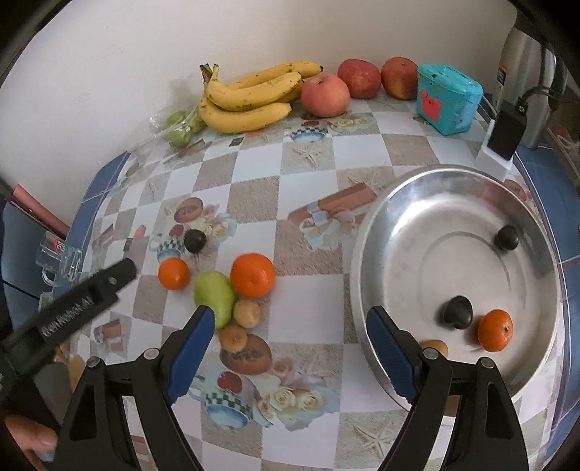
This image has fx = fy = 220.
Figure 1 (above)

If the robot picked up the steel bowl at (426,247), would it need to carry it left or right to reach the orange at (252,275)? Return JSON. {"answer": "left"}
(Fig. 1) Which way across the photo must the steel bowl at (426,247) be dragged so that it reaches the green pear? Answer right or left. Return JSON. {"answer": "left"}
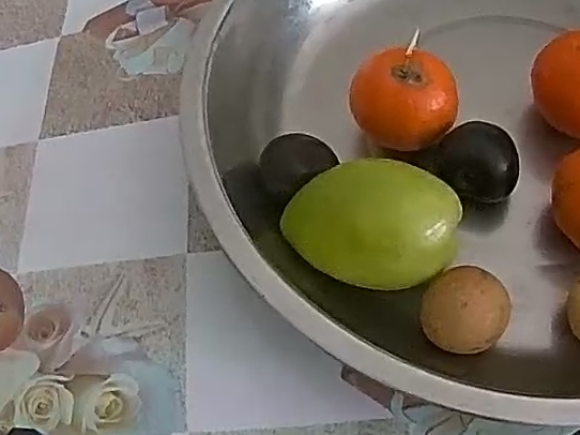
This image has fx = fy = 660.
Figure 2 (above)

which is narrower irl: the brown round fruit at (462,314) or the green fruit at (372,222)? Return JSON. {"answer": "brown round fruit"}
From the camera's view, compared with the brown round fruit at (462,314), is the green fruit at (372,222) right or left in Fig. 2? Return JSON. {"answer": "left"}
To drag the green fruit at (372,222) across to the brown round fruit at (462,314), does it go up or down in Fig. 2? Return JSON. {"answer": "down"}
